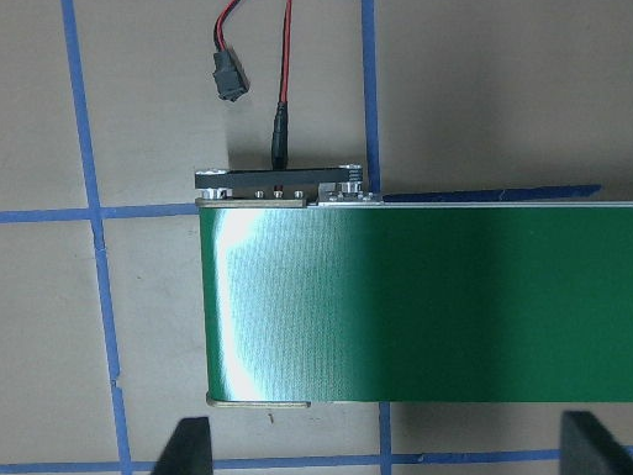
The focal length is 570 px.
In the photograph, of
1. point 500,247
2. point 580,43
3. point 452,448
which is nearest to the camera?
point 500,247

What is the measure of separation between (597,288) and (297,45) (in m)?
0.294

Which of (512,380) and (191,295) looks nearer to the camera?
(512,380)

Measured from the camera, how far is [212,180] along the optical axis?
415 mm

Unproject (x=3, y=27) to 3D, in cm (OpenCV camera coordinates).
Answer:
(-25.5, -17.1, 47.0)

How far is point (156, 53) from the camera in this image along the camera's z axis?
466mm

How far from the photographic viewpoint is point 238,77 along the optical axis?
17.93 inches

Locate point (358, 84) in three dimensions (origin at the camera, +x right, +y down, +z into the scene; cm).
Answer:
(3.4, -12.4, 46.1)

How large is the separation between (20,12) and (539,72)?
42.2 centimetres

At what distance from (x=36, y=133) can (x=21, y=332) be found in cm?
17.9

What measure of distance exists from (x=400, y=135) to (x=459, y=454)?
293mm

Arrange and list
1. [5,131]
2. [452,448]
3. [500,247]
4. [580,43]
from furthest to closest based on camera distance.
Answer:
[452,448] → [5,131] → [580,43] → [500,247]

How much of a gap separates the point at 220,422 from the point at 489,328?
0.262 metres

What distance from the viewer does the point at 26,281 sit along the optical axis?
1.685ft

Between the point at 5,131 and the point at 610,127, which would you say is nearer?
the point at 610,127

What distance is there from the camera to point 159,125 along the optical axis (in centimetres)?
47.8

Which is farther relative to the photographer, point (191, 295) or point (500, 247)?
point (191, 295)

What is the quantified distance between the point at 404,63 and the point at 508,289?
196 millimetres

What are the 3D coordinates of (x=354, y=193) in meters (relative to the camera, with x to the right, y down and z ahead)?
(0.029, -0.034, 0.437)

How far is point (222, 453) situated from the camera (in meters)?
0.536

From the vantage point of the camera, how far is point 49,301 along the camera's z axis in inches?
20.32

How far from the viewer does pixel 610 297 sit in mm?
408

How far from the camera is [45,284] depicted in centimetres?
51.3
